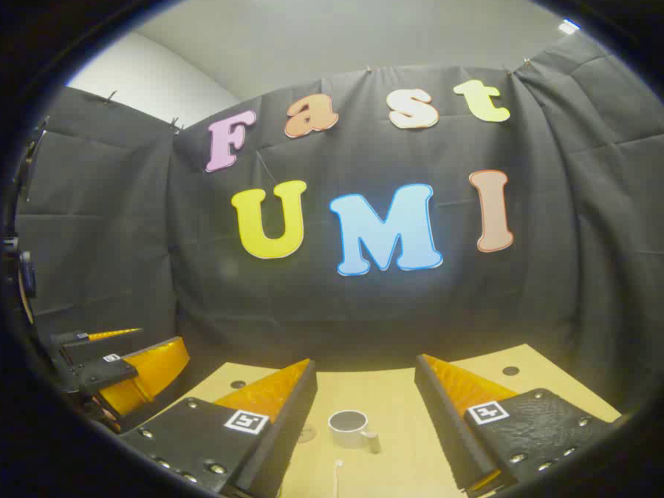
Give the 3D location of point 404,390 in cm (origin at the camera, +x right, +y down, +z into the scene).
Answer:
(19.8, 47.0, 55.2)

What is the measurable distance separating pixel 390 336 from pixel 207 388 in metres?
0.691

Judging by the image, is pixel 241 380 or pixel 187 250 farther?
pixel 187 250

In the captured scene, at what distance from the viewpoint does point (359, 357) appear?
2.646 feet

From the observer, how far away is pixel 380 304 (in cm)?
79.6

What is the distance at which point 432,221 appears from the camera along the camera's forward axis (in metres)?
0.754

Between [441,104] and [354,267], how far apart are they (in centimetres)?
87.4

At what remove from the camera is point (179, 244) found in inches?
39.89

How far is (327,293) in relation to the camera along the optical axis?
84.8 cm

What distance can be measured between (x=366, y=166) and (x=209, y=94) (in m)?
1.818

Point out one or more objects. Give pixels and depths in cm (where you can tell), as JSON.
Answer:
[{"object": "toothbrush", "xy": [336, 482]}, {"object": "coaster", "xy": [306, 434]}, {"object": "cup", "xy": [349, 427], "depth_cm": 36.2}]

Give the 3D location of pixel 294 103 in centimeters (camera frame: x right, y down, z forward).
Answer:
(-20.0, -77.1, 91.2)

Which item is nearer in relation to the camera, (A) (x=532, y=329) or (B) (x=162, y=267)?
(A) (x=532, y=329)

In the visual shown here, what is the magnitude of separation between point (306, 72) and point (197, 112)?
1032 mm

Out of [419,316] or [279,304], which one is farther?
[279,304]

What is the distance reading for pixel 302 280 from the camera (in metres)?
0.871

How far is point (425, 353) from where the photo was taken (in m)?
0.742

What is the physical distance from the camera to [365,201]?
0.814 m
